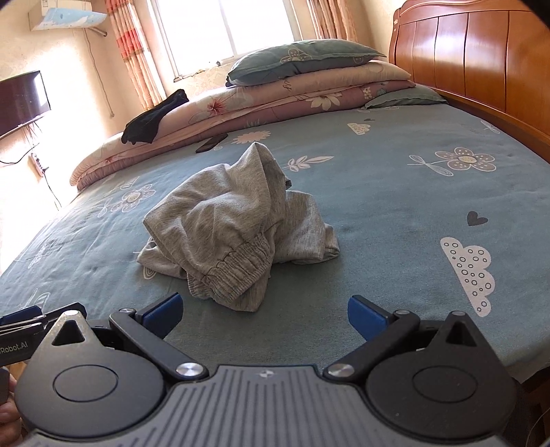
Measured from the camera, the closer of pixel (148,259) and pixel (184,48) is pixel (148,259).
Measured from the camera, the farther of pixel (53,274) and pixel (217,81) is pixel (217,81).
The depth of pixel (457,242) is 0.279 metres.
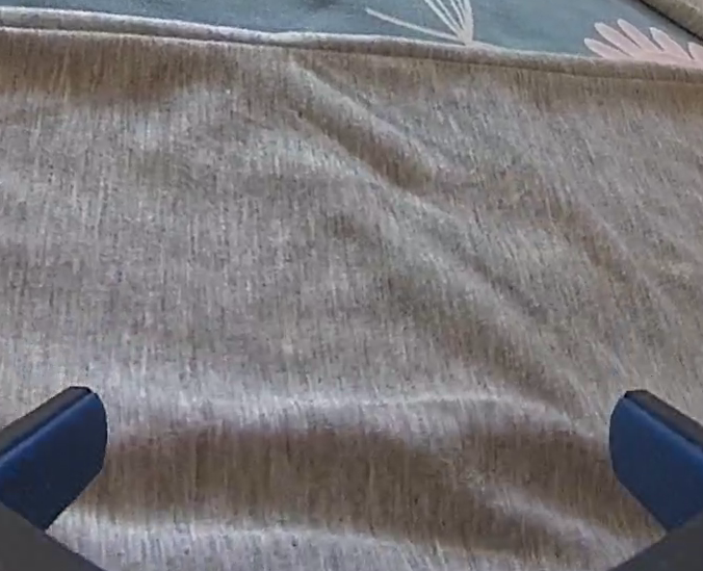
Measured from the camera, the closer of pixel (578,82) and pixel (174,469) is pixel (174,469).
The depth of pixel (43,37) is 0.230 metres.
